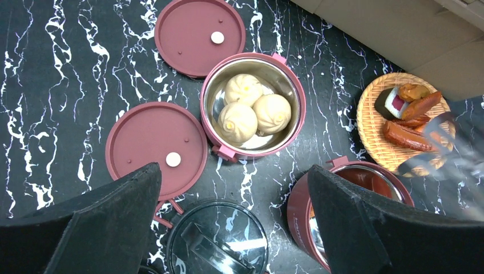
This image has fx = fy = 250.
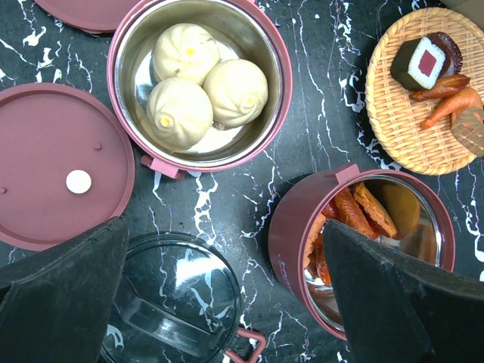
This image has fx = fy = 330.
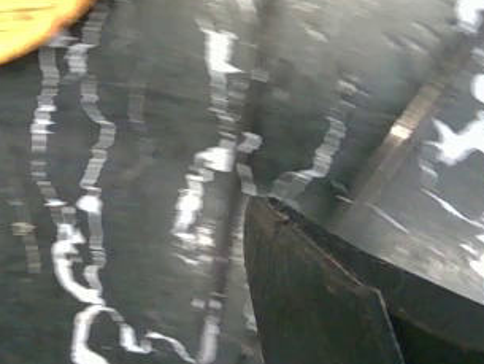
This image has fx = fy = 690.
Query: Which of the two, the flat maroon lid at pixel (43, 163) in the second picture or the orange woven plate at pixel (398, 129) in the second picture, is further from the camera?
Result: My answer is the orange woven plate.
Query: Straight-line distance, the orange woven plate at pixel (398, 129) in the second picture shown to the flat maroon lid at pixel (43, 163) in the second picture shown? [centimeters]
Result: 35.7 centimetres
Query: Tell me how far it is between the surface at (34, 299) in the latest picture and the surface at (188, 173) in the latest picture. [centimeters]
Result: roughly 8.7 centimetres
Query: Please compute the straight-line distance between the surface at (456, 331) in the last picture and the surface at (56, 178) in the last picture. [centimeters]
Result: They're about 21.9 centimetres apart.
